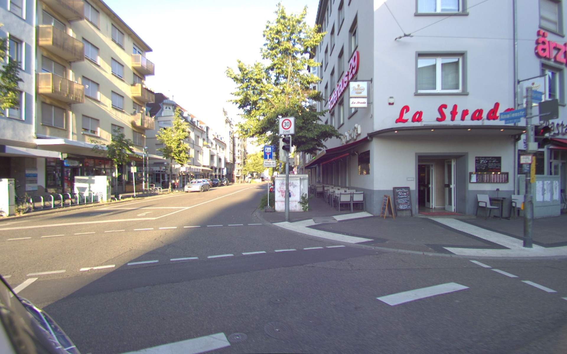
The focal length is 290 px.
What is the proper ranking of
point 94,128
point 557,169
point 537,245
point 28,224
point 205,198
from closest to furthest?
1. point 537,245
2. point 28,224
3. point 557,169
4. point 205,198
5. point 94,128

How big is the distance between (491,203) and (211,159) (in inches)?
2371

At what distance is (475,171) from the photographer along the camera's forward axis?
455 inches

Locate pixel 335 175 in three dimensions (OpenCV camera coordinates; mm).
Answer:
(4299, -49, 22509)

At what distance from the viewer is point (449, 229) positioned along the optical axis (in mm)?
9285

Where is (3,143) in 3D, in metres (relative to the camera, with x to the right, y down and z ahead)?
(-15.77, -1.83, 16.83)

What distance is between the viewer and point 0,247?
6.99m

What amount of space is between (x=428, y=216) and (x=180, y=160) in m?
27.4

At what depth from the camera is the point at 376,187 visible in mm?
11655

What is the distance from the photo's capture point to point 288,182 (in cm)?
1320

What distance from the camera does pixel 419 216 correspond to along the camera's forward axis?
11.5 metres

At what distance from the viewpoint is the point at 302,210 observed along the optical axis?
43.3 feet

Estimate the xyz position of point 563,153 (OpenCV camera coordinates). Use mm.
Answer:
(13359, -1010, 13856)

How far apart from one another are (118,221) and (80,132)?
16.9 m

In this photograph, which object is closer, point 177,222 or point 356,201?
point 177,222

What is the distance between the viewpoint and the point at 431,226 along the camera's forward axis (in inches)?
383

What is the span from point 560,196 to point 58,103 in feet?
96.1

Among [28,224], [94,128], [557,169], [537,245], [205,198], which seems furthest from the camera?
[94,128]

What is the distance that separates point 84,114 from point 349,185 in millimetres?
21601

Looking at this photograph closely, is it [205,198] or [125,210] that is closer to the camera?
[125,210]

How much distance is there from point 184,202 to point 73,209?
19.0ft

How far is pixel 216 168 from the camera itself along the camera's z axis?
2775 inches

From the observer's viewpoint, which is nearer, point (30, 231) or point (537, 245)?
point (537, 245)
